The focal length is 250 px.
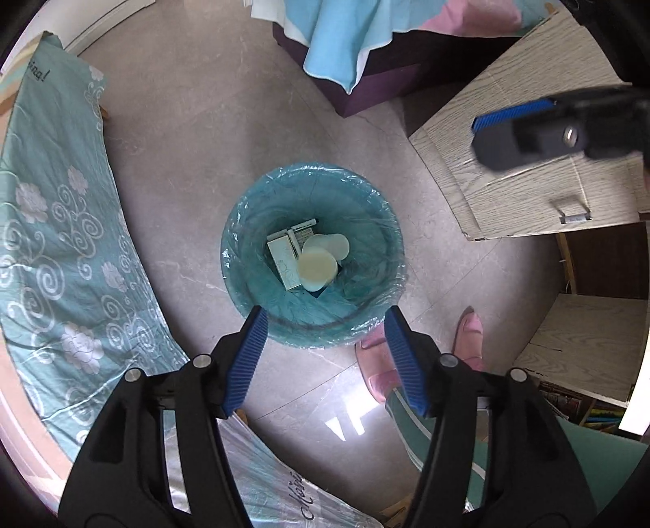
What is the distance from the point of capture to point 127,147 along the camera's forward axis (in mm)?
480

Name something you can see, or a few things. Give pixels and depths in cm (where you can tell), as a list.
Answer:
- cabinet [485, 174]
- paper cups [319, 264]: 44.7 cm
- cartons [284, 256]: 50.6 cm
- bin [244, 280]: 32.7 cm
- floor [195, 134]: 51.8 cm

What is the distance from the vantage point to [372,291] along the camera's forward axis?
35.3cm

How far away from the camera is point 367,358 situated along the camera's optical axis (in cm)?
55.1

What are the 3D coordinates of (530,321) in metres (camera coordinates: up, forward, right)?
(-0.251, 0.689, 0.777)

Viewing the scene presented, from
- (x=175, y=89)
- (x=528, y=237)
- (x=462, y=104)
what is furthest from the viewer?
(x=528, y=237)

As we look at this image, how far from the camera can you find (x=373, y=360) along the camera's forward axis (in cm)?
54.2

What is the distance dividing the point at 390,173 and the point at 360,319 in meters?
0.424

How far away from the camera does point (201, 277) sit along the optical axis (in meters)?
0.521

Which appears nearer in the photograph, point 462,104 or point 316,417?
point 462,104

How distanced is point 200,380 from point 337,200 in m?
0.360

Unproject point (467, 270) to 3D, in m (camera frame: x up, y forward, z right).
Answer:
(-0.042, 0.632, 0.403)

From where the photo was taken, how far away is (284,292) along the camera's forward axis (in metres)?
0.490

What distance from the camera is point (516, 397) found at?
0.051m

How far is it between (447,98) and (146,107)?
947 millimetres

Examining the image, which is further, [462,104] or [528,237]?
[528,237]

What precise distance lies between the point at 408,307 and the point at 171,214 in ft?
2.067

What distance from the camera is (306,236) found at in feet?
1.742
